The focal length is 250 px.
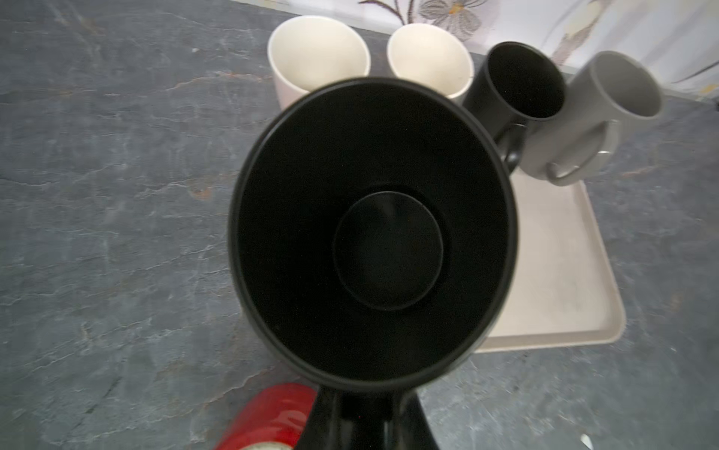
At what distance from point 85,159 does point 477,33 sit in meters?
0.535

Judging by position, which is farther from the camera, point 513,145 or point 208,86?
point 208,86

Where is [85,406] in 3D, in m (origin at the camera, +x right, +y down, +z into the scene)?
(-0.211, 0.130, 0.189)

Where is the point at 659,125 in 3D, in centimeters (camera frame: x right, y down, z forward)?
(47.4, -14.6, 40.4)

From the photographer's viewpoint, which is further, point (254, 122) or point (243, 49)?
point (243, 49)

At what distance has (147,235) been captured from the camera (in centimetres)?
23.1

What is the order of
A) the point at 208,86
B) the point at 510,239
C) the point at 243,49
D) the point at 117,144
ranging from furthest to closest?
1. the point at 243,49
2. the point at 208,86
3. the point at 117,144
4. the point at 510,239

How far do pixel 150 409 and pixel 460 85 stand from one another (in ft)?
1.183

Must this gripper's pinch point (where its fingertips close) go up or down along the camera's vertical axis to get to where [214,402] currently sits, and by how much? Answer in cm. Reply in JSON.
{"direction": "down", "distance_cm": 8.6}

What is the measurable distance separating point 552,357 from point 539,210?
0.503ft

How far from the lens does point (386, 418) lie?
0.067m

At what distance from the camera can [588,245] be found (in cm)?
30.3

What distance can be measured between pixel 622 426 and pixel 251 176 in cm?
39.7

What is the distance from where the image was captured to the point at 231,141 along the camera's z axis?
10.76 inches

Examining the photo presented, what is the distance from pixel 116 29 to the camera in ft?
0.958

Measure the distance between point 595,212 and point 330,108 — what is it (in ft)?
1.302

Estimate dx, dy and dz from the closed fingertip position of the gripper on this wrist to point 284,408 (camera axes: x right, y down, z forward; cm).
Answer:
(-5.6, 6.8, 7.5)

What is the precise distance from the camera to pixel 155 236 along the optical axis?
0.760ft

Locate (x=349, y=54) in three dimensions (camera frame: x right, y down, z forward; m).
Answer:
(-0.014, -0.140, 0.223)

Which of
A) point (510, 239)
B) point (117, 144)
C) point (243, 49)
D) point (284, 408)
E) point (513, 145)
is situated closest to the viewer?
point (510, 239)

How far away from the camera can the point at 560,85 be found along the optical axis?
0.797ft

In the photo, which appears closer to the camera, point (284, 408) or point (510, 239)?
point (510, 239)

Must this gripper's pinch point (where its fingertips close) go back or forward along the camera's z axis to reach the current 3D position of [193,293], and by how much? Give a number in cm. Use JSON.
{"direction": "forward", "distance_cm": 12.7}

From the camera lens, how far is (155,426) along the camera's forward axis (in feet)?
0.630

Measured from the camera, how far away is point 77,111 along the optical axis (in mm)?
254

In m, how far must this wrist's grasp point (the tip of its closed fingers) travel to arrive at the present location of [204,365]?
0.186

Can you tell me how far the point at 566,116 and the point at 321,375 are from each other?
31.7 centimetres
